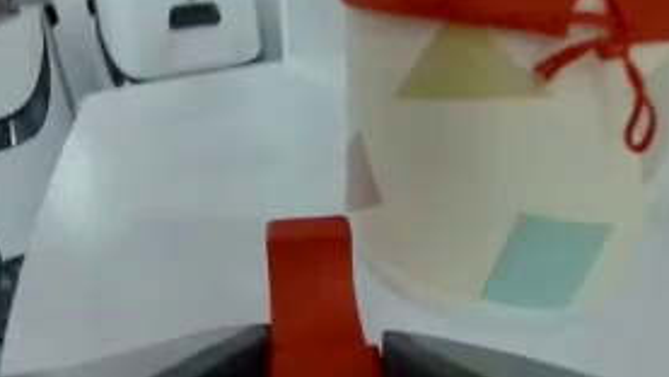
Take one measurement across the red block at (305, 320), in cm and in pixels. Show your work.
Real span ≈ 2.8 cm
Edges: (272, 321), (362, 319)
Apparent span = √((362 - 272)² + (321 - 319)²) = 90 px
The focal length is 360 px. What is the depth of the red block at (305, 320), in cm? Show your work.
Distance = focal length · real span / apparent span = 360 · 2.8 / 90 = 11.2 cm
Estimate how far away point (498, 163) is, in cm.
12.0
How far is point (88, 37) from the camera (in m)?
1.233
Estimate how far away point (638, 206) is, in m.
0.121
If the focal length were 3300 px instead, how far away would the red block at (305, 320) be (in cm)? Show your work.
Distance = focal length · real span / apparent span = 3300 · 2.8 / 90 = 102.7 cm
